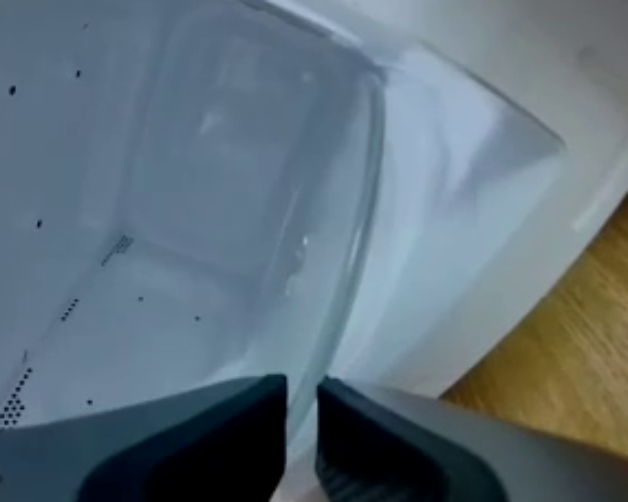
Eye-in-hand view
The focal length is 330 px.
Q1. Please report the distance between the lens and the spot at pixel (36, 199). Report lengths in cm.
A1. 18.8 cm.

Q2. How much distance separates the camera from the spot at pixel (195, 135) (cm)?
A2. 28.9 cm.

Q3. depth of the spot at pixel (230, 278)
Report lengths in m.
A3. 0.379 m.

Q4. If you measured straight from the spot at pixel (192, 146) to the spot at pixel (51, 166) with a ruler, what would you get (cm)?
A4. 13.2 cm.

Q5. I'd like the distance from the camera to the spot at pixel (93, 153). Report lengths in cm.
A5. 23.8 cm.

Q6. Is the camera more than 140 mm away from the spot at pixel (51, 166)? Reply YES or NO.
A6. YES.

